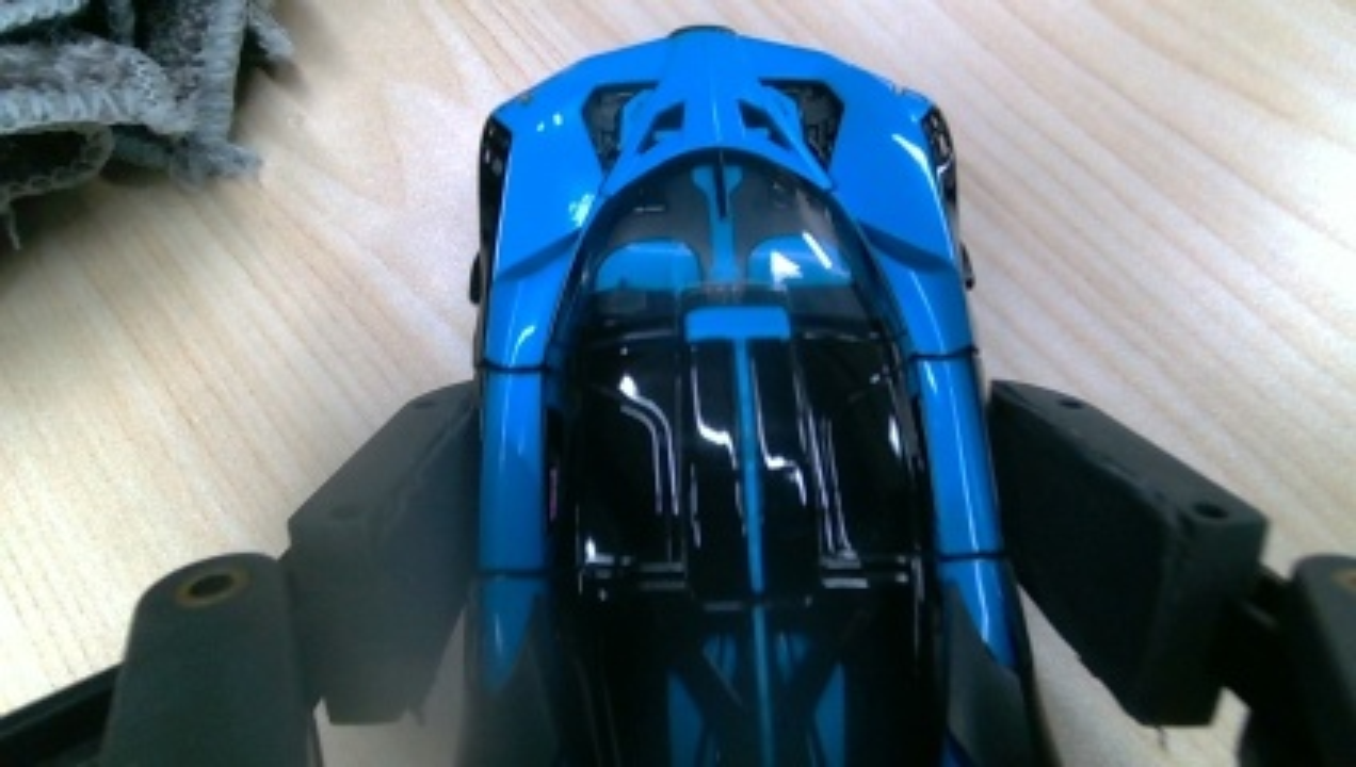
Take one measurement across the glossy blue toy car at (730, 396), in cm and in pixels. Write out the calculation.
Actual size ≈ 5.8 cm
Endpoints: (481, 396), (983, 396)
Apparent size = 983 - 481 = 502 px
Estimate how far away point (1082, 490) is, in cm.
7.0
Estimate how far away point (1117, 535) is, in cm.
6.6
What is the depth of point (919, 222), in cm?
9.2
